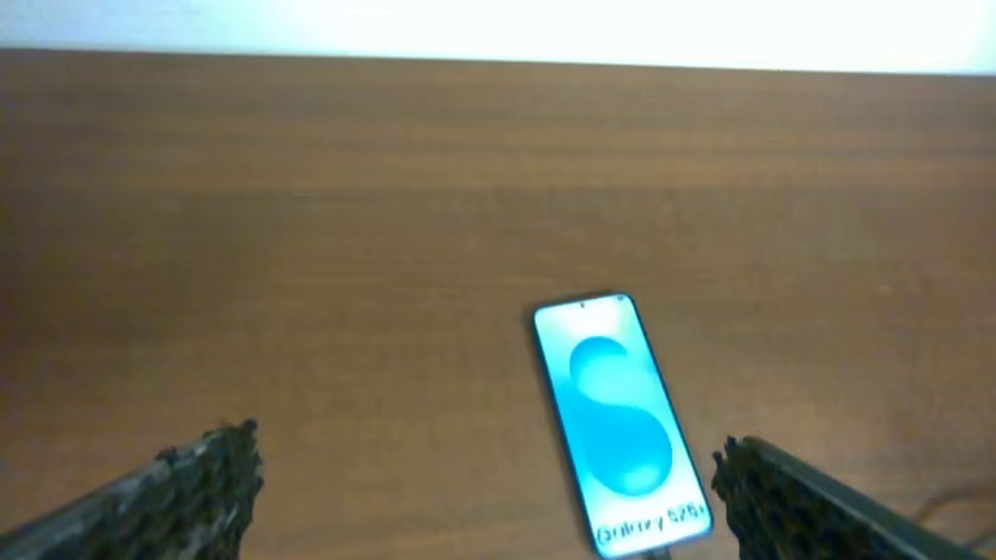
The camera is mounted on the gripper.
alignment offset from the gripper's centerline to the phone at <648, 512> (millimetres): right by 89, down by 181
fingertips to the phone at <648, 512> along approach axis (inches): 5
